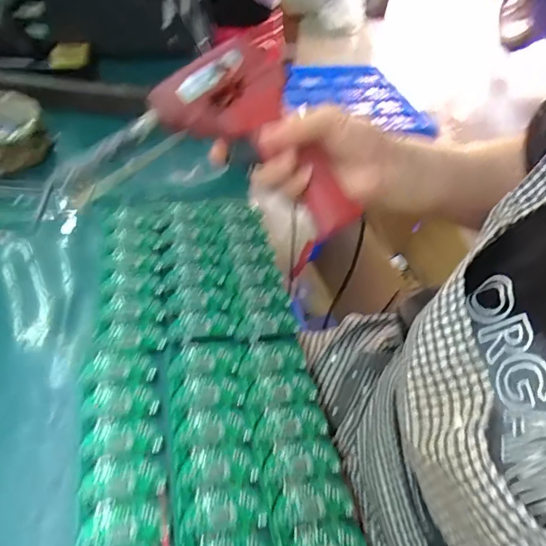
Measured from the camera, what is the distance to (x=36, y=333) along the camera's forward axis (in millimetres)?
311

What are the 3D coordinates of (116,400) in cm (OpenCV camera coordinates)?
(-10.1, 8.2, 28.1)

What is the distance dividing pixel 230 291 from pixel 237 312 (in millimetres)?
20

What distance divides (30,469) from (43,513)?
0.026 m

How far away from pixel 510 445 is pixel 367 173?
0.192 meters

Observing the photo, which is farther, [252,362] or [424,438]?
[252,362]

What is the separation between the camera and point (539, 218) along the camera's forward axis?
9.78 inches

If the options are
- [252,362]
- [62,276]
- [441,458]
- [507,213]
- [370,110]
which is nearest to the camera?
[441,458]

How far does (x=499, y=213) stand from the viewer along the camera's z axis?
277mm

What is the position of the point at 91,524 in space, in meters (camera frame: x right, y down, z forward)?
(-0.098, 0.136, 0.236)

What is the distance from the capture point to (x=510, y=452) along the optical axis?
209 millimetres

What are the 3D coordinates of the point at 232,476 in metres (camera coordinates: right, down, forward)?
(-0.024, 0.121, 0.261)

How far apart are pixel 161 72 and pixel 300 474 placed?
1.923 ft

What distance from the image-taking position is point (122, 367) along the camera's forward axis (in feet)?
0.976

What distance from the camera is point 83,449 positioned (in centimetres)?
25.9

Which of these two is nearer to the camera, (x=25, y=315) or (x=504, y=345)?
(x=504, y=345)

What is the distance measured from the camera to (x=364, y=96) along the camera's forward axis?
134.5 cm

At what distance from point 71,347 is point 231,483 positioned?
5.66 inches

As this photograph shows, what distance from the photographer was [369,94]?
4.434 feet

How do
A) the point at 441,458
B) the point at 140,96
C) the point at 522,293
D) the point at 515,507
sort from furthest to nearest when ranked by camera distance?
the point at 140,96
the point at 522,293
the point at 441,458
the point at 515,507

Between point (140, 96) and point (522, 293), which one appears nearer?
point (522, 293)

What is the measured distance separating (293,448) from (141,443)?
94 millimetres

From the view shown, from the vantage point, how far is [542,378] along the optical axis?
225 mm
